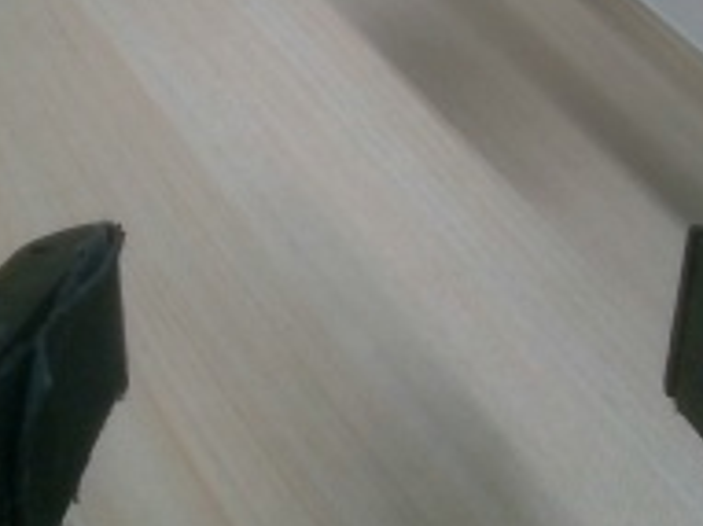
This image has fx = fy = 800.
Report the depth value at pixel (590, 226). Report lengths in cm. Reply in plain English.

From where the picture was taken, pixel (590, 226) is about 16.5 cm away.

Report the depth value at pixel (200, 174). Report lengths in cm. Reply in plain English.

From where the picture was taken, pixel (200, 174) is about 16.8 cm away.

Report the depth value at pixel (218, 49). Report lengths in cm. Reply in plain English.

From where the picture was taken, pixel (218, 49) is about 17.9 cm away.

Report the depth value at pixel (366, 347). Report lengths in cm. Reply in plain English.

From where the picture was taken, pixel (366, 347) is about 15.5 cm away.

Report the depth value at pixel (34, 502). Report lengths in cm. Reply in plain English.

From where the picture was taken, pixel (34, 502) is about 7.1 cm away.

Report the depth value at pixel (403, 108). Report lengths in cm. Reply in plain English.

From where the picture was taken, pixel (403, 108) is about 17.4 cm away.

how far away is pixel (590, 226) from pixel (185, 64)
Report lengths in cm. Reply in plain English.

The segment joining pixel (185, 64) and pixel (590, 226) has a length of 9.5 cm.

